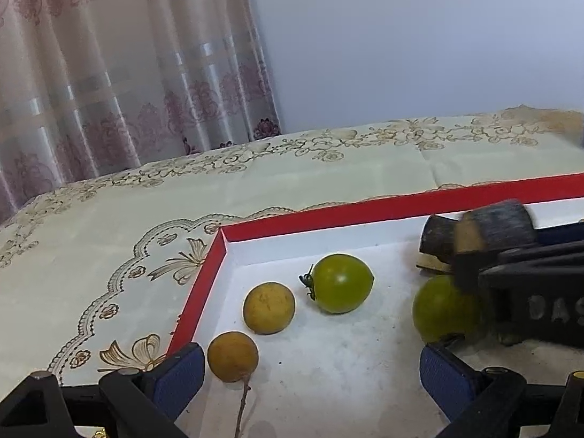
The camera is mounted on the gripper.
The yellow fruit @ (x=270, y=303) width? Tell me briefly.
About 2.9 cm.
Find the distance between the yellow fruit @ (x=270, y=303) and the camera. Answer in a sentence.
It's 22.1 cm away.
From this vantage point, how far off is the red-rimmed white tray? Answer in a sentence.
The camera is 19.2 cm from the red-rimmed white tray.
